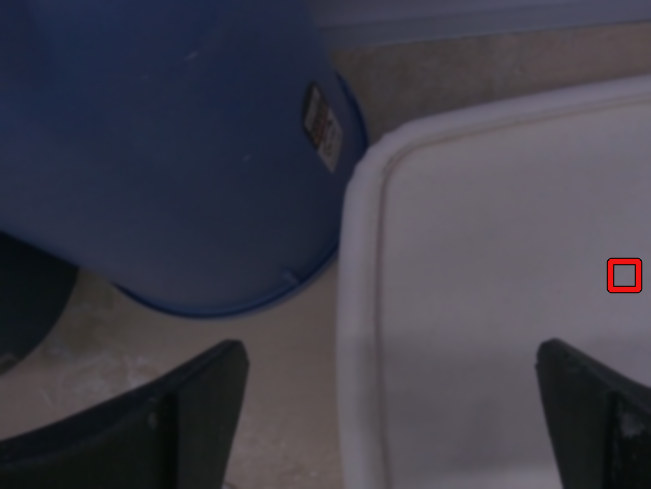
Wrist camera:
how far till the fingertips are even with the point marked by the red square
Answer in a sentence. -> Along the tool axis, the point marked by the red square sits beyond the tool tip by 4 centimetres.
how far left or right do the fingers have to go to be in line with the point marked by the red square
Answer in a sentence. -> For the fingers to line up with the point marked by the red square, the hand should shift 8 centimetres to the right.
